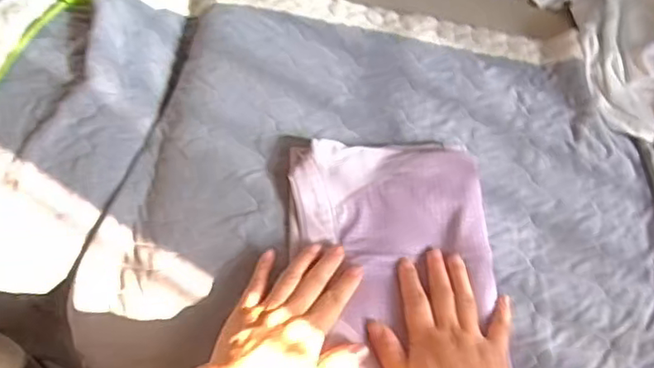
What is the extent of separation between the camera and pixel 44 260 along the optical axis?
0.592 metres

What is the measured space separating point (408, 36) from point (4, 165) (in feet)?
1.588

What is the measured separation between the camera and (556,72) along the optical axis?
74.4cm

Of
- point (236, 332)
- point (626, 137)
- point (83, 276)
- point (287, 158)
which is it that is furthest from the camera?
point (626, 137)

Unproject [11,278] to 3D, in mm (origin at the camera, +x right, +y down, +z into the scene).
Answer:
(-316, 94, 590)

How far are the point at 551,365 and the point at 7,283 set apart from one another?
529 mm

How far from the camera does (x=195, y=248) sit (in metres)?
0.576

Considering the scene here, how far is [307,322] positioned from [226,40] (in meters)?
0.367

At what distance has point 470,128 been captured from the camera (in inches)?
27.11

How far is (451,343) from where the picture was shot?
52.0 cm

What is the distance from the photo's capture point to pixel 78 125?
64.0 centimetres

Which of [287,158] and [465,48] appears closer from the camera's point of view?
[287,158]

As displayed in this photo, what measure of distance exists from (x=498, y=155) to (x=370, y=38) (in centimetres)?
21.2

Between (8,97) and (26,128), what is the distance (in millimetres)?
50

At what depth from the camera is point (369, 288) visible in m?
0.563

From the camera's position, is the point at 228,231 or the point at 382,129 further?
the point at 382,129

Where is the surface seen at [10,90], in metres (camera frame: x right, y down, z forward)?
(-0.358, -0.106, 0.662)

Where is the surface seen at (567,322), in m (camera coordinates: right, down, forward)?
(0.225, 0.130, 0.579)

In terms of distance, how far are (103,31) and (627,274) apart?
0.624 metres

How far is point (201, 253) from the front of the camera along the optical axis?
57.3cm

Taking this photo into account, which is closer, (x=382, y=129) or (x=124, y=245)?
(x=124, y=245)

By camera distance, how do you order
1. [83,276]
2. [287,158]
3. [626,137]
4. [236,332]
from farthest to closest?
[626,137] → [287,158] → [83,276] → [236,332]

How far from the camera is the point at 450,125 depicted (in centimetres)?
68.8
